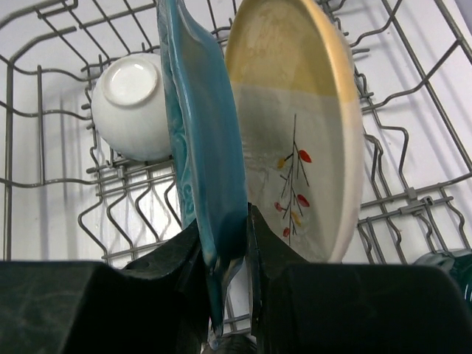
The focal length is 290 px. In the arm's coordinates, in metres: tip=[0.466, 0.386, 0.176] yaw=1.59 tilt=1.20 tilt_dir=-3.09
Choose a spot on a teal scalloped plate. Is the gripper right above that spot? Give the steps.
Teal scalloped plate: pixel (203, 133)
Where the gripper would land: (231, 211)
Offset right in the picture: about -0.001 m
Offset up in the picture: about 0.012 m
Picture right, in the arm's axes = (cos(yaw), sin(yaw)) = (cos(1.59), sin(1.59)) = (-0.019, 1.000)
Picture up, in the arm's axes = (-sin(yaw), cos(yaw)) = (-1.000, -0.019)
Move = offset right * picture right + offset up * picture up = -0.001 * (-0.019, 1.000) + 0.012 * (-1.000, -0.019) = (-0.012, -0.001) m
Target = tip + move = (0.466, 0.386) + (-0.012, -0.001) = (0.454, 0.385) m
Distance to move = sqrt((-0.012)^2 + (-0.001)^2) = 0.012 m
Lined up (within 0.02 m)? 0.012 < 0.02, so yes
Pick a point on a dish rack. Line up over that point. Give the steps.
Dish rack: pixel (413, 195)
Where the gripper would land: (231, 211)
Offset right in the picture: about 0.161 m
Offset up in the picture: about 0.042 m
Picture right, in the arm's axes = (cos(yaw), sin(yaw)) = (cos(1.59), sin(1.59)) = (-0.019, 1.000)
Picture up, in the arm's axes = (-sin(yaw), cos(yaw)) = (-1.000, -0.019)
Move = offset right * picture right + offset up * picture up = 0.161 * (-0.019, 1.000) + 0.042 * (-1.000, -0.019) = (-0.045, 0.160) m
Target = tip + move = (0.466, 0.386) + (-0.045, 0.160) = (0.421, 0.546) m
Distance to move = sqrt((-0.045)^2 + 0.160^2) = 0.166 m
Lined up before the move (within 0.02 m)? 0.166 >= 0.02, so no
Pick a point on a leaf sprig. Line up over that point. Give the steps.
Leaf sprig: pixel (295, 125)
Where the gripper would land: (231, 211)
Offset right in the picture: about 0.036 m
Offset up in the picture: about 0.051 m
Picture right, in the arm's axes = (cos(yaw), sin(yaw)) = (cos(1.59), sin(1.59)) = (-0.019, 1.000)
Picture up, in the arm's axes = (-sin(yaw), cos(yaw)) = (-1.000, -0.019)
Move = offset right * picture right + offset up * picture up = 0.036 * (-0.019, 1.000) + 0.051 * (-1.000, -0.019) = (-0.052, 0.035) m
Target = tip + move = (0.466, 0.386) + (-0.052, 0.035) = (0.414, 0.421) m
Distance to move = sqrt((-0.052)^2 + 0.035^2) = 0.063 m
Lined up before the move (within 0.02 m)? 0.063 >= 0.02, so no
